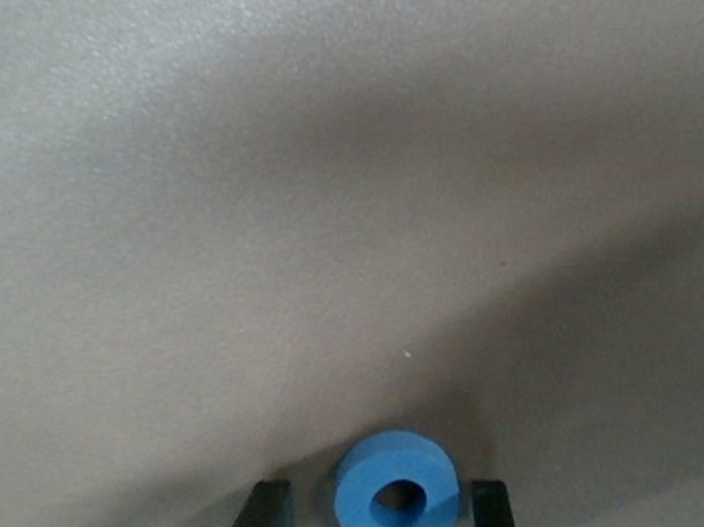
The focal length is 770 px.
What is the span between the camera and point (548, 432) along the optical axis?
156mm

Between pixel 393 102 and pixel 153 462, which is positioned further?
pixel 153 462

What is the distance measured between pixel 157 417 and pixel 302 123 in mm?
65

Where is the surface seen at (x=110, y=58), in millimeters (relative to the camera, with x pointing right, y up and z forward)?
(-43, 37, 140)

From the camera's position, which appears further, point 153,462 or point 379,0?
point 153,462

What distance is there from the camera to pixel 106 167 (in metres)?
0.145

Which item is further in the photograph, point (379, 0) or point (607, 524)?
point (607, 524)

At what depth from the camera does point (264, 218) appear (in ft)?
0.480

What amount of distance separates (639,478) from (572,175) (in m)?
0.067

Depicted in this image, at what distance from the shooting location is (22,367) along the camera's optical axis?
6.14 inches

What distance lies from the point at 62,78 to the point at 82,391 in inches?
2.37

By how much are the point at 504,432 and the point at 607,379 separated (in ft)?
0.078

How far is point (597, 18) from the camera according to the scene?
13.4 cm

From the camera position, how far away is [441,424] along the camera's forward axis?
0.514 feet

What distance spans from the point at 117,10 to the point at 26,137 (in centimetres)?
2.9

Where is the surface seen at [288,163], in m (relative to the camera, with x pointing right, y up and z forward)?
(-0.011, 0.019, 0.143)

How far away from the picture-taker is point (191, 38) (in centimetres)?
13.8

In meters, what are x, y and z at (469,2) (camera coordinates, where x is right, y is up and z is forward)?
(0.021, 0.047, 0.134)

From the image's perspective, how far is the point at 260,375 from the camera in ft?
0.508

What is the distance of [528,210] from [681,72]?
38mm

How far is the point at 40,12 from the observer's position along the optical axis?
0.138 meters
